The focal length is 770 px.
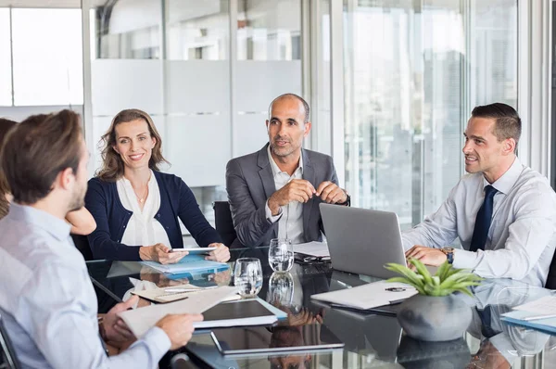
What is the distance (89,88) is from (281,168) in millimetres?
1998

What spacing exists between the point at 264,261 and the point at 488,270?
85 cm

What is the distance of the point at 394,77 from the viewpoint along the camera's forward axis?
5625mm

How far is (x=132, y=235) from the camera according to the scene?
353 cm

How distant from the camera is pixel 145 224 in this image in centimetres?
356

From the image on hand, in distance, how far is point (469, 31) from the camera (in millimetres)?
5805

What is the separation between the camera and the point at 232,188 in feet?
12.4

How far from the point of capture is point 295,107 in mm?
3830

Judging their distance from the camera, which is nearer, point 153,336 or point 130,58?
point 153,336

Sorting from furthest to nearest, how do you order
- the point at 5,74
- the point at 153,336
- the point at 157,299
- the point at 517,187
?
the point at 5,74, the point at 517,187, the point at 157,299, the point at 153,336

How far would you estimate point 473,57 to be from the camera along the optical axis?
584 cm

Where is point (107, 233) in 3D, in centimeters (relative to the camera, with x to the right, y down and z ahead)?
(-75, 21, 341)

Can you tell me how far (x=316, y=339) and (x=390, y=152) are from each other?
12.8ft

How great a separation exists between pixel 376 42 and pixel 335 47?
1.21 feet

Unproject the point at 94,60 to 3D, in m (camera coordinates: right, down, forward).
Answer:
(-1.24, -0.84, 5.24)

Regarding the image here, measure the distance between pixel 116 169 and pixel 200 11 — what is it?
7.45ft

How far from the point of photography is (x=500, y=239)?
10.3 ft

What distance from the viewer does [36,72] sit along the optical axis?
5.33m

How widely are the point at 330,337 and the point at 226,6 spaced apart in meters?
4.12

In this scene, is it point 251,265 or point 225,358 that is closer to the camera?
point 225,358

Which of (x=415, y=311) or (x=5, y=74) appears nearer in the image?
(x=415, y=311)

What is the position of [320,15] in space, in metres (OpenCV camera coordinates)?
(0.32, -1.28, 5.88)

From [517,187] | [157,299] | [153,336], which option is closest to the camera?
[153,336]
